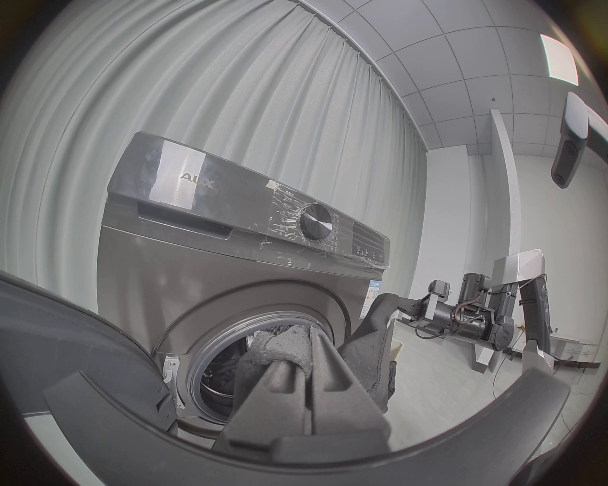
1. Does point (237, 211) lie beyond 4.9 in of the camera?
yes
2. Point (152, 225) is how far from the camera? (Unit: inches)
~6.0 in
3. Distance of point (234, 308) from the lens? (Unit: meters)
~0.232 m
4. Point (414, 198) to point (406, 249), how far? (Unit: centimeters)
~70.9 cm
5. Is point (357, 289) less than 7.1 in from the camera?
no
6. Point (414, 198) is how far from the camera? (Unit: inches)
~74.2 in
